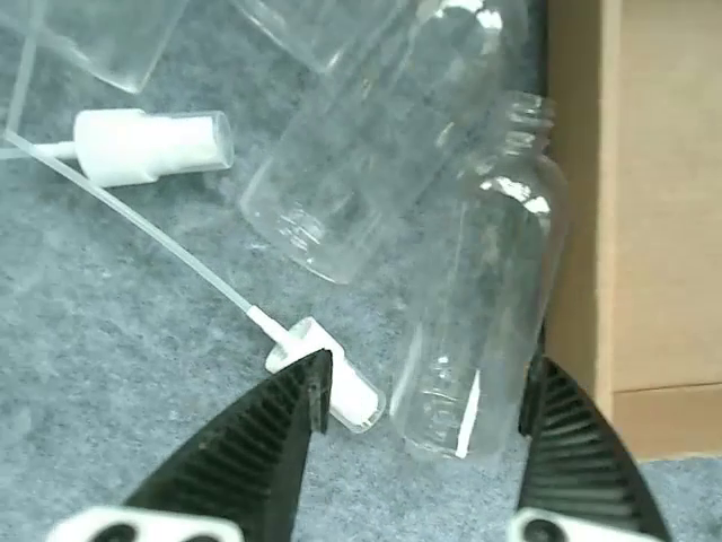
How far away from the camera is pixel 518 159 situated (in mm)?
174

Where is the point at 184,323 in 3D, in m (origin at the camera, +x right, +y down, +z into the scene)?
(-0.068, 0.018, 0.181)

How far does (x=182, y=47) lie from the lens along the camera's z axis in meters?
0.160

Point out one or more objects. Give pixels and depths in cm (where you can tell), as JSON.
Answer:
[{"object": "uncapped clear bottle", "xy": [485, 306]}, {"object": "cardboard box", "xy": [660, 226], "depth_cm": 18.4}]

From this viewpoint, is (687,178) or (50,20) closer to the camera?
(50,20)

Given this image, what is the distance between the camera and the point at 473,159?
6.87 inches

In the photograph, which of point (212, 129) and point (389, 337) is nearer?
point (212, 129)

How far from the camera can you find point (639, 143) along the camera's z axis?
0.176m

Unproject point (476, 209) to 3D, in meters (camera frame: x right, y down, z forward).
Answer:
(0.036, -0.022, 0.178)

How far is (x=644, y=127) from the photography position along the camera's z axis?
17.5 centimetres

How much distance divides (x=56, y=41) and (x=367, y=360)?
145mm

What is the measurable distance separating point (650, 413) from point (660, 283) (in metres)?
0.048

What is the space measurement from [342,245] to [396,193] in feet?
0.086

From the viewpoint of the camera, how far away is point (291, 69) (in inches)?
6.44

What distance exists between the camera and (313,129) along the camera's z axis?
16.8 centimetres

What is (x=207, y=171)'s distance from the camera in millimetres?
169

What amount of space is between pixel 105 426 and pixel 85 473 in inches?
0.88
